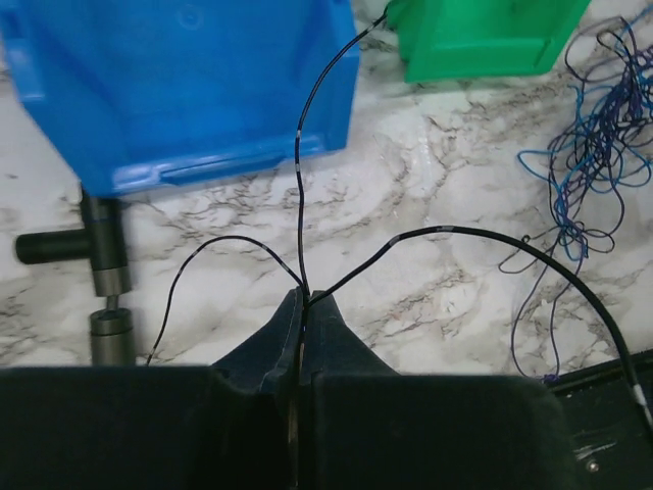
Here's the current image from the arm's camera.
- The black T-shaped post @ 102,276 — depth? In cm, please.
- ~25.6 centimeters.
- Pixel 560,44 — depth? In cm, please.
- ~29.0 centimeters.
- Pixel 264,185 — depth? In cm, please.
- ~29.7 centimeters.
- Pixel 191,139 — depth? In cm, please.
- ~28.0 centimeters.
